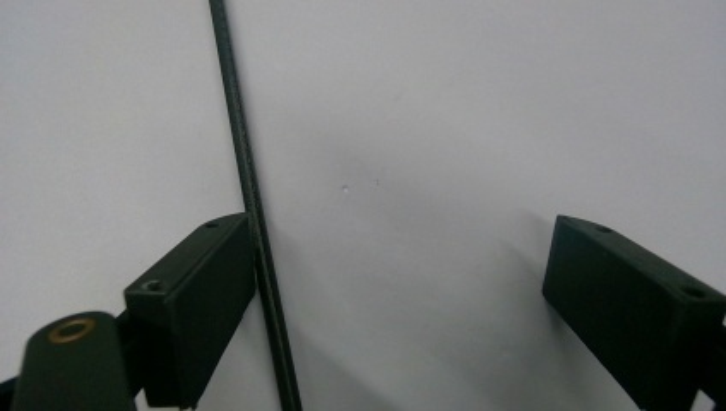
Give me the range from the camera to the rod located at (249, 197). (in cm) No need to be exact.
It's 11 cm away.

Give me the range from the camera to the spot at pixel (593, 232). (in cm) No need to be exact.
It's 8 cm away.

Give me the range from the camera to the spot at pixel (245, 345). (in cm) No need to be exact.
It's 10 cm away.

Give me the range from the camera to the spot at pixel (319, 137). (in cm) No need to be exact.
It's 12 cm away.

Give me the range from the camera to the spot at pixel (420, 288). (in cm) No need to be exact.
It's 11 cm away.

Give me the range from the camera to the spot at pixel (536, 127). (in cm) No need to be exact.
It's 13 cm away.

